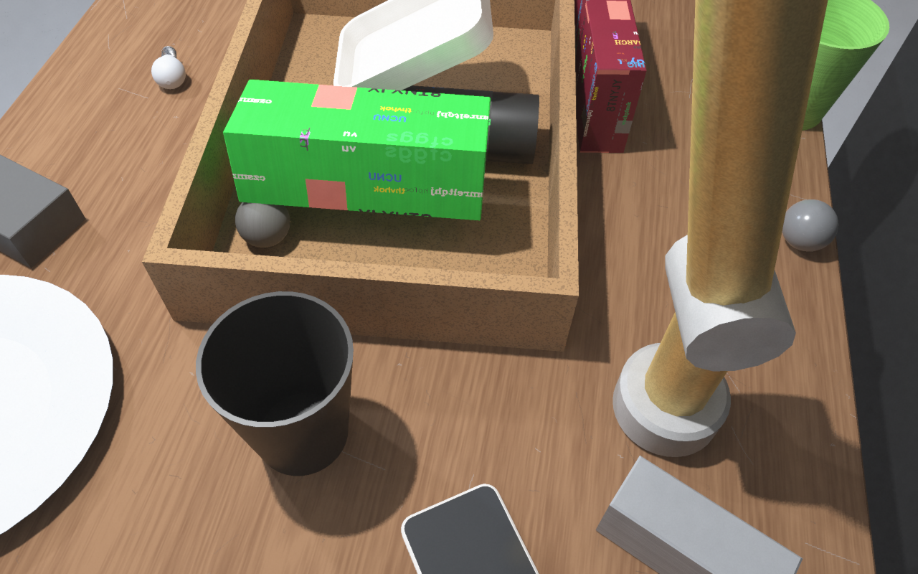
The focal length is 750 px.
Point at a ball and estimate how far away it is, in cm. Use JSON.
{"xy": [810, 225], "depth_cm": 59.9}
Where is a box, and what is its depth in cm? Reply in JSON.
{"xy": [606, 73], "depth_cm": 61.7}
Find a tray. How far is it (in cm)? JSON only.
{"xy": [407, 36], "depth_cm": 65.7}
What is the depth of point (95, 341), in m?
0.546
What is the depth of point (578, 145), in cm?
69.7
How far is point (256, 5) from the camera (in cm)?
68.4
